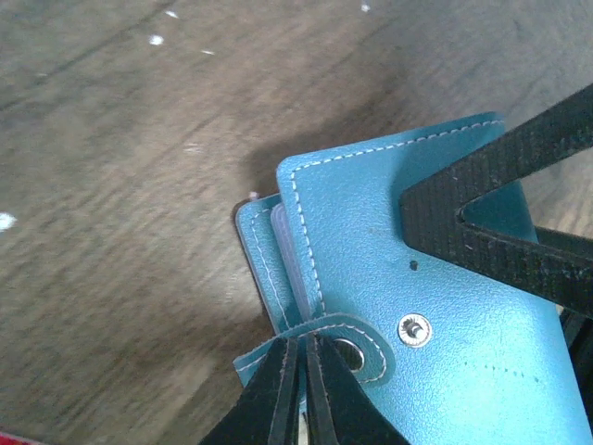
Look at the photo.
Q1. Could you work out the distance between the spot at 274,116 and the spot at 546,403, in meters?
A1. roughly 0.109 meters

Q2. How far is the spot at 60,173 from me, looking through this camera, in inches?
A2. It's roughly 3.4 inches from the lens.

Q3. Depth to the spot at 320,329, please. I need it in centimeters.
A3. Somewhere near 9.4 centimeters.

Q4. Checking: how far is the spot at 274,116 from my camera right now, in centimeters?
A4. Its depth is about 10.9 centimeters.

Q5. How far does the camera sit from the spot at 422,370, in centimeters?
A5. Somewhere near 9.4 centimeters.

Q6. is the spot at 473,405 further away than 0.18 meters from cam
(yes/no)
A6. No

